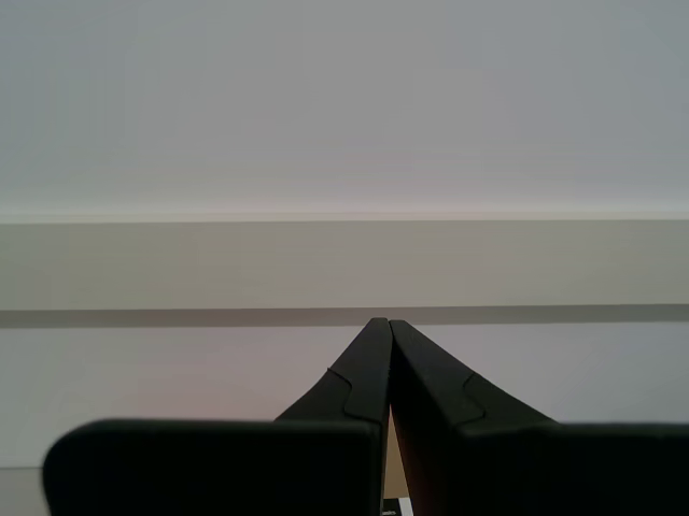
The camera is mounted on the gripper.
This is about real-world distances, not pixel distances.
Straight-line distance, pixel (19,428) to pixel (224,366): 211 mm.
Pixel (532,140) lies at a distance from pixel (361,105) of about 161 mm.
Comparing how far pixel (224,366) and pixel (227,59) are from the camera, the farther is pixel (224,366).
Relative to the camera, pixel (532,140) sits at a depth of 389 mm.
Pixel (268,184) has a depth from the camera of 405 mm.
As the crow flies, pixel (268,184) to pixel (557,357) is 354 mm.
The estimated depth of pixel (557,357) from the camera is 456 mm.
